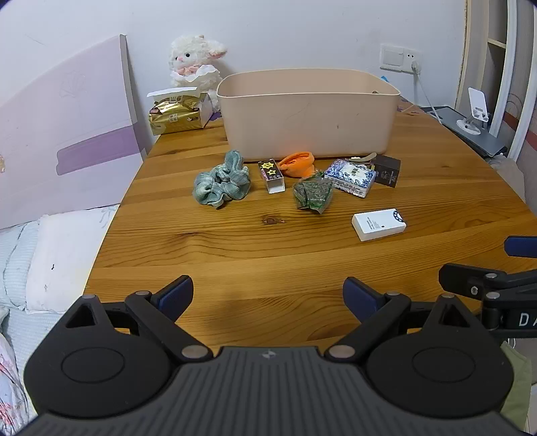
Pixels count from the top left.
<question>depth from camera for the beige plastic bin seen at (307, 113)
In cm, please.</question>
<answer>32.4 cm</answer>
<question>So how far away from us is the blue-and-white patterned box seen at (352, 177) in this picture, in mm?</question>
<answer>319 mm</answer>
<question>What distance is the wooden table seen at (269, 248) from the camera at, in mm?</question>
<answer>273 mm</answer>
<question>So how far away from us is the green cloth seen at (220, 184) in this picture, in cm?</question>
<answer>32.8 cm</answer>
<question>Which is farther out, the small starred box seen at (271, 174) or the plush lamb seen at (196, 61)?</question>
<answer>the plush lamb</answer>
